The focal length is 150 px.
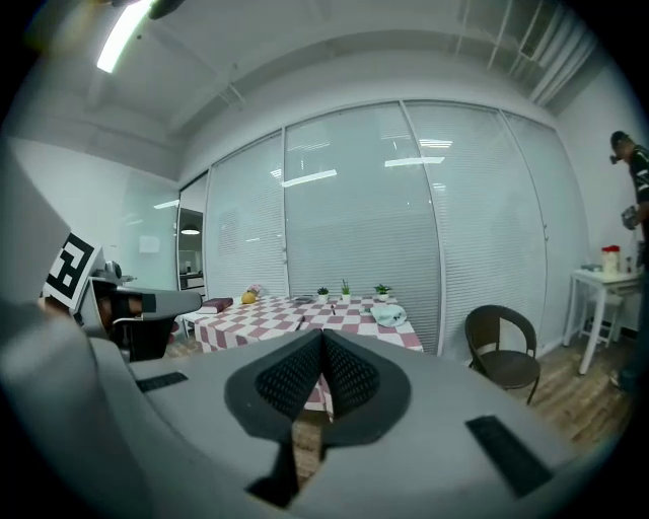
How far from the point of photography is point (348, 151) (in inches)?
39.76

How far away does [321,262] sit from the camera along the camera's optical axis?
107.4cm

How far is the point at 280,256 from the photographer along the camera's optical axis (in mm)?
1152

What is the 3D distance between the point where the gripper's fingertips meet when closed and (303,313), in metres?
0.675

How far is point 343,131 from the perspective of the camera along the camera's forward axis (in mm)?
1020

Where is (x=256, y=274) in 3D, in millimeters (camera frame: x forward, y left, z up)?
(1219, 587, -149)

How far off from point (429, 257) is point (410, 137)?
0.882m

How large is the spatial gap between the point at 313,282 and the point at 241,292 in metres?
0.706

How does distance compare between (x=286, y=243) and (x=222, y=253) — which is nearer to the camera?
(x=286, y=243)

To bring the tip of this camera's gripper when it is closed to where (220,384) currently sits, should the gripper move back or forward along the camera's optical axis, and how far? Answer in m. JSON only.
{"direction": "back", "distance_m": 0.064}

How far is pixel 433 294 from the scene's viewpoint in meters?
0.852

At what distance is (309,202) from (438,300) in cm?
112.2

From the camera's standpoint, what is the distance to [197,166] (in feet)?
5.121

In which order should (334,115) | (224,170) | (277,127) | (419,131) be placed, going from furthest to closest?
(224,170), (277,127), (334,115), (419,131)

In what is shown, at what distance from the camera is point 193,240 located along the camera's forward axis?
1937mm

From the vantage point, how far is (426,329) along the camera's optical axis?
0.860 meters

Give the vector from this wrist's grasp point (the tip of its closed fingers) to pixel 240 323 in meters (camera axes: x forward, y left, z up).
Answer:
(0.497, 0.373, -0.249)

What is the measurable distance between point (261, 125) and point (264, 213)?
40.35 inches

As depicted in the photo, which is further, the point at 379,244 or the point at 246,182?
the point at 246,182

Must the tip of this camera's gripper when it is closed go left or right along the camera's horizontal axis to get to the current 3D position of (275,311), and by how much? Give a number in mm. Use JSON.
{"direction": "left", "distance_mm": 267}

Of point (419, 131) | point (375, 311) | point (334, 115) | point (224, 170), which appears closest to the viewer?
point (375, 311)

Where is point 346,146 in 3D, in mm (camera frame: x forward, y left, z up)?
(1015, -155, 838)

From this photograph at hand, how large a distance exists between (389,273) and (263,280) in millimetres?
964

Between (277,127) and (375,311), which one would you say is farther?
(277,127)

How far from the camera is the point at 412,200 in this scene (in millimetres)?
887

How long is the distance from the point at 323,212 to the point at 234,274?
0.984 meters

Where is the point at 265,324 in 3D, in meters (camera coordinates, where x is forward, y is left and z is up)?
(0.601, 0.260, -0.294)
